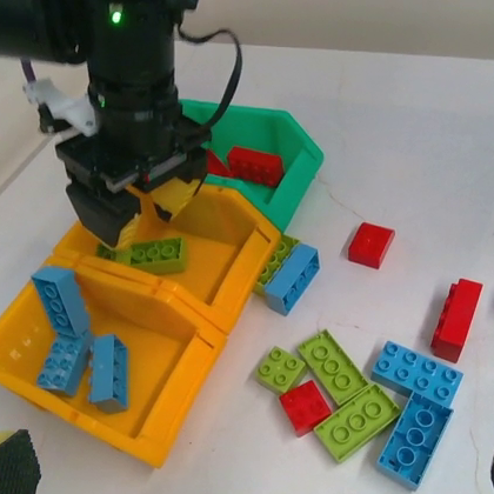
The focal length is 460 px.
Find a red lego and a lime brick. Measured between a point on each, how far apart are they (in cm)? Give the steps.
Red lego: at (449, 335), depth ≈ 36.7 cm
Lime brick: at (372, 411), depth ≈ 36.5 cm
Gap in the image plane ≈ 8.6 cm
Depth gap = 36.7 - 36.5 = 0.2 cm
Distance = √(gap in the image plane² + depth gap²) = √(8.6² + 0.2²) = 8.6 cm
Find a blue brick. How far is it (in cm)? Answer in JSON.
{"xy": [406, 458], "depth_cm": 33.7}
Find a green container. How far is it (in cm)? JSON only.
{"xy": [251, 128], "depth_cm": 51.9}
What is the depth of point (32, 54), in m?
0.28
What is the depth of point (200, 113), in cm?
53.3
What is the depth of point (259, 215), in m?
0.44
